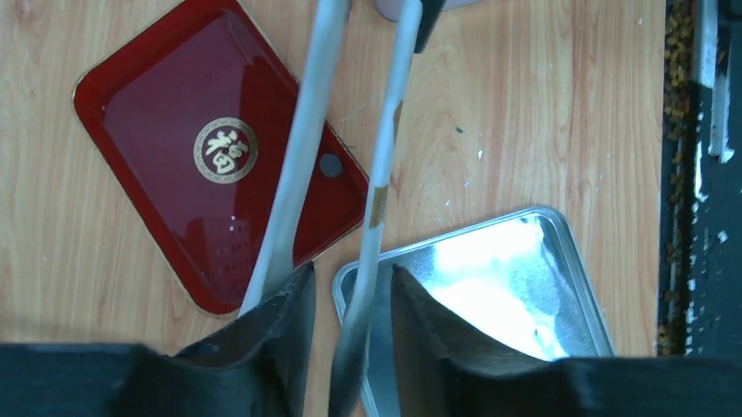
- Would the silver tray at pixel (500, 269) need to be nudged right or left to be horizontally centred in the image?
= left
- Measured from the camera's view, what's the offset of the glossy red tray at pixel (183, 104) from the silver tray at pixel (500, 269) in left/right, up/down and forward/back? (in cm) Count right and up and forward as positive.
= -25.9, 13.8, 3.3
